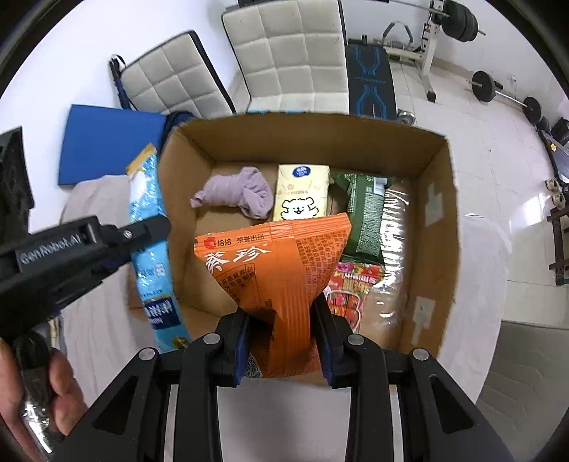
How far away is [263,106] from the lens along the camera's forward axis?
749mm

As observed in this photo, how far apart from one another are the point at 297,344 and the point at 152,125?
0.903 m

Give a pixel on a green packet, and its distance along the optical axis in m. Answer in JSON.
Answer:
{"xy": [366, 213], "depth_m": 0.224}

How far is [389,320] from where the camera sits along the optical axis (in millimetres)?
238

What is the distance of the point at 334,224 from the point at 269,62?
0.815 m

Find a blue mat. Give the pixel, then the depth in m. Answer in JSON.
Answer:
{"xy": [107, 142], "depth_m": 0.522}

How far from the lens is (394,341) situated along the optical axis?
23.0 centimetres

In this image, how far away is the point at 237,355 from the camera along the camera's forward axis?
0.070 meters

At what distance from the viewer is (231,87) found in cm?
74.7

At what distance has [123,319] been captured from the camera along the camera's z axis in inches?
12.79

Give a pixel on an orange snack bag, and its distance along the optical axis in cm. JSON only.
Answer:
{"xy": [277, 256], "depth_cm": 8.0}

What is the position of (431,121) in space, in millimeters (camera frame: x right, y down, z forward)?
(924, -739, 1001)

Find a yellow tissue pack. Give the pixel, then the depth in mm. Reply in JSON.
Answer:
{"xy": [302, 195], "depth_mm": 249}

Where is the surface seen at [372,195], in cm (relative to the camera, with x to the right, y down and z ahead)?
(9.7, -4.8, 22.6)

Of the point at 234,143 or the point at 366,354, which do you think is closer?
the point at 366,354

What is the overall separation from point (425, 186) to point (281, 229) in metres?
0.235

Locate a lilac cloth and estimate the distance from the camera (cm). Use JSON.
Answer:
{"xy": [238, 192], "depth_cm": 27.4}

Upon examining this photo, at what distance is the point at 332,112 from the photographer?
0.633 feet

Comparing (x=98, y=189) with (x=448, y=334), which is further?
(x=98, y=189)

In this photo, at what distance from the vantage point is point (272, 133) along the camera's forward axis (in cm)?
24.6

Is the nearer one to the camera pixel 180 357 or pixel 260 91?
pixel 180 357

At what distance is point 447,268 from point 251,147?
0.912ft
